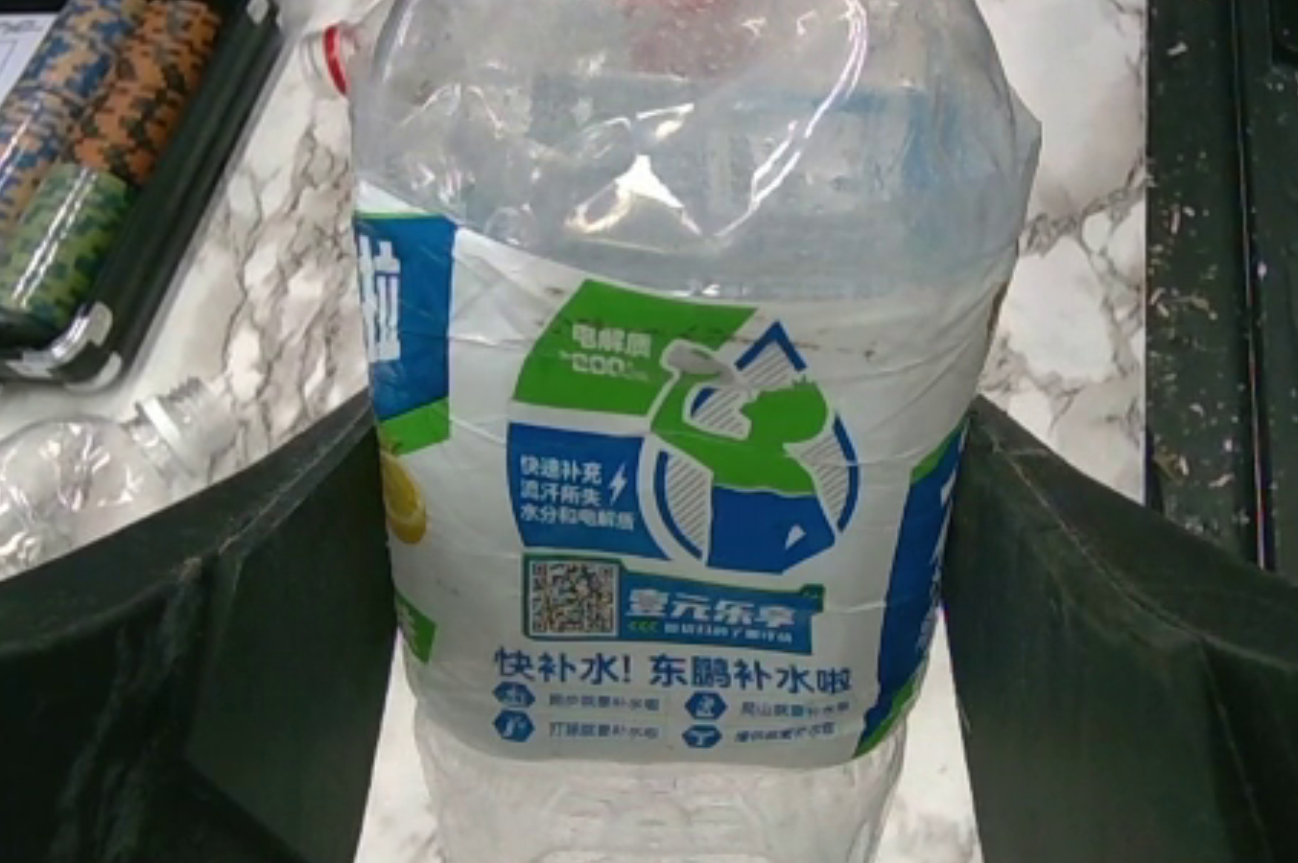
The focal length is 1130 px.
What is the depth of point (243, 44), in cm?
50.3
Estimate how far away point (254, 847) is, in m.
0.09
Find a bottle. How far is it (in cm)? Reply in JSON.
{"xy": [697, 145], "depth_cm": 9.9}
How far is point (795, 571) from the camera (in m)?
0.12
